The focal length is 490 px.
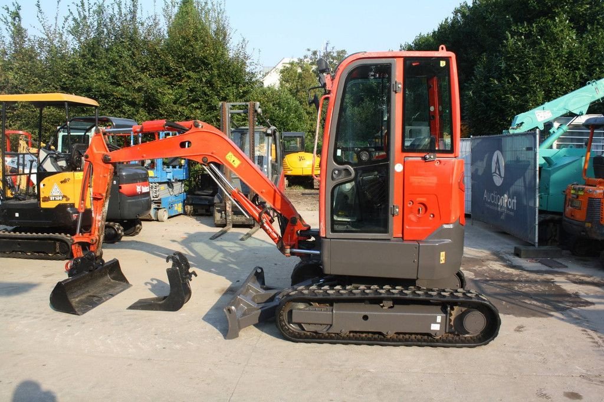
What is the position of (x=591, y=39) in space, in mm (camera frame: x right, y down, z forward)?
(9502, -5288, 15945)

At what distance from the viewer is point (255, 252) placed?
9.15 m

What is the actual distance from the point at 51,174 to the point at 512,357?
25.0 ft

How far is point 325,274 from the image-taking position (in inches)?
211

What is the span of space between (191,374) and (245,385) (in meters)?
0.54

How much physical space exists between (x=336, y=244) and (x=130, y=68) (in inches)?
535

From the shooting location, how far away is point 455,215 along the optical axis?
4.77m

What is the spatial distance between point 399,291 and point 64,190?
6236mm

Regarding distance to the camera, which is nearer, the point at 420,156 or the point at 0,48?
the point at 420,156

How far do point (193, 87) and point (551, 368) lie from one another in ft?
45.1

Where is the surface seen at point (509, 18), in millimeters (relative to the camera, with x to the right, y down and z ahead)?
(7869, -6920, 18375)

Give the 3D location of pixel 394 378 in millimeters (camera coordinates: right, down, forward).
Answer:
(822, 1576, 4324)

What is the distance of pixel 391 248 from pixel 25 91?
16848 mm

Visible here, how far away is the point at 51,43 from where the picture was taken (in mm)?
17703

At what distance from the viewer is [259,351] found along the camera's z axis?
4871 mm

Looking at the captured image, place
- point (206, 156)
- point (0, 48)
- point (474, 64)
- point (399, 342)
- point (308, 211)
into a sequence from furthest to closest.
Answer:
point (474, 64), point (0, 48), point (308, 211), point (206, 156), point (399, 342)

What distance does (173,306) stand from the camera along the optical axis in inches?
236

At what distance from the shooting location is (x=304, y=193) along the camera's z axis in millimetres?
18656

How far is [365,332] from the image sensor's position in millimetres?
5066

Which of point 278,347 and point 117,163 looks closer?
point 278,347

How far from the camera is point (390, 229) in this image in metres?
4.79

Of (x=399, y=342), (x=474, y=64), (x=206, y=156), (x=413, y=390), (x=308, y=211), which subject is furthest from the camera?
(x=474, y=64)

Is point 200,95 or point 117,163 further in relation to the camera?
point 200,95
